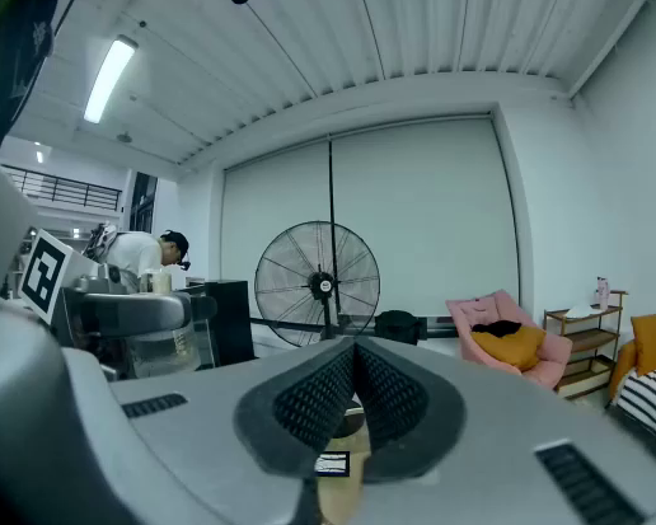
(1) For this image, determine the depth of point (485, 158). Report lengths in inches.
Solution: Around 53.2 in.
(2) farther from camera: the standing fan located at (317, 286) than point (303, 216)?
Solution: No.
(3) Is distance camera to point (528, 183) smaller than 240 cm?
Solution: Yes.
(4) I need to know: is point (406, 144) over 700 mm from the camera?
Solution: Yes.
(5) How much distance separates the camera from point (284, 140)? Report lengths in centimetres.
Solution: Around 217.0 cm.
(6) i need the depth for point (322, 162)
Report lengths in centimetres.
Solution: Around 211.3 cm.
